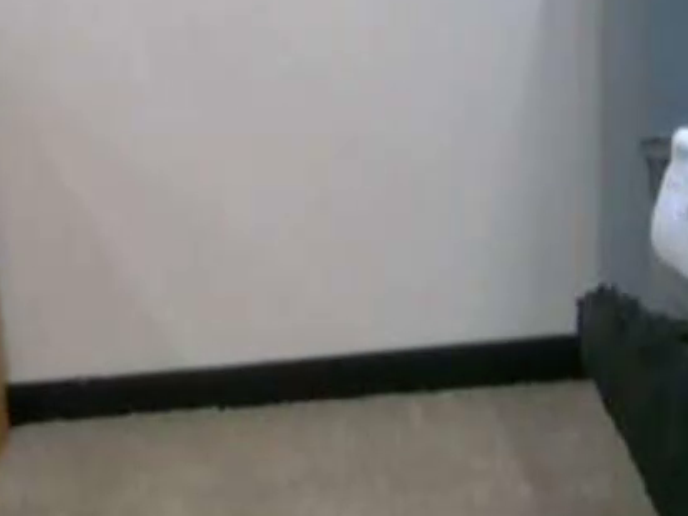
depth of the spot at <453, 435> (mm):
1070
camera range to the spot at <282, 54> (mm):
1087
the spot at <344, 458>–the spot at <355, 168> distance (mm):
292
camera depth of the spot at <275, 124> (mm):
1101
